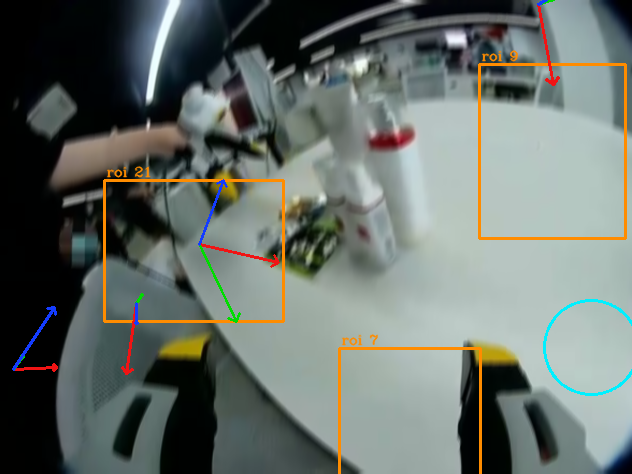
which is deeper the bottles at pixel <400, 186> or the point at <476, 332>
bottles at pixel <400, 186>

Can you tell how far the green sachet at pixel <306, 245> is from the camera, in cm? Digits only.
31.8

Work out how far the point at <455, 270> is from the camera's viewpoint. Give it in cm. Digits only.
19.4

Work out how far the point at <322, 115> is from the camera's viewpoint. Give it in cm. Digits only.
21.9

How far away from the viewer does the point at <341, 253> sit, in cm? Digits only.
28.2

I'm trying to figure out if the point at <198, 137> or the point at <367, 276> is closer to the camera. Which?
point at <367, 276>

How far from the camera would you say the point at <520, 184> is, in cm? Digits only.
23.2

